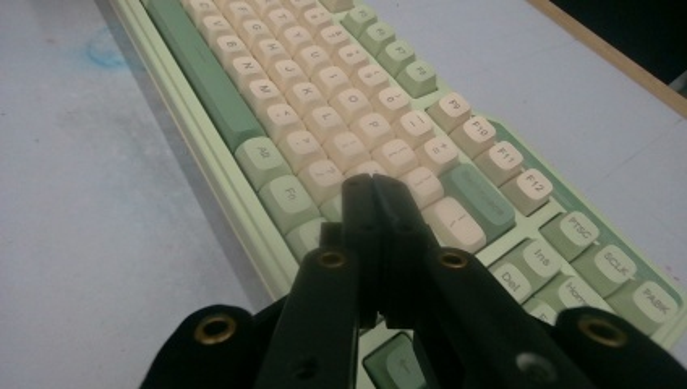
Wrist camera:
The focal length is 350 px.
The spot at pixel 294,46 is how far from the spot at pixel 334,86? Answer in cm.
~3.8 cm.
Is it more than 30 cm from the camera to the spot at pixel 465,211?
No.
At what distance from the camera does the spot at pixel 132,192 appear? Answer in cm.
~16.0 cm.
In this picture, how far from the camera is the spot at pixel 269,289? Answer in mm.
~142 mm.
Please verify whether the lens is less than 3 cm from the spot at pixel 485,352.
No.
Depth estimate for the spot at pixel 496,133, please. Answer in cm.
~19.3 cm.
